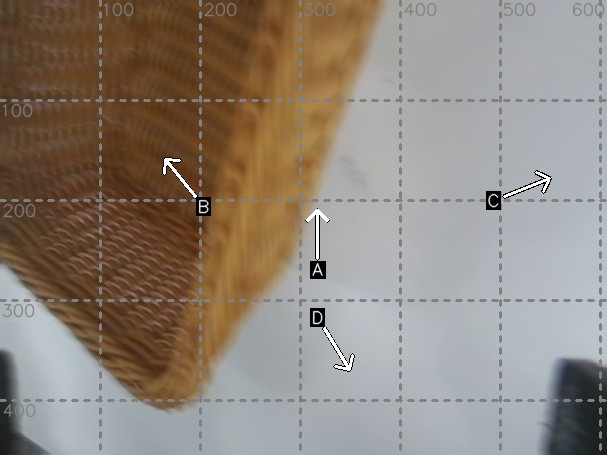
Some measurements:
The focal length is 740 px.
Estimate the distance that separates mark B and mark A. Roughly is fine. Somewhere around 98 millimetres.
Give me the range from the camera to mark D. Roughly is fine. About 340 millimetres.
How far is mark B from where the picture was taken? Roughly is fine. The camera is 387 millimetres from mark B.
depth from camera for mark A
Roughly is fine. I'd estimate 335 millimetres.
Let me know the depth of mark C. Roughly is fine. Roughly 268 millimetres.
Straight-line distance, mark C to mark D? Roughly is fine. roughly 128 millimetres
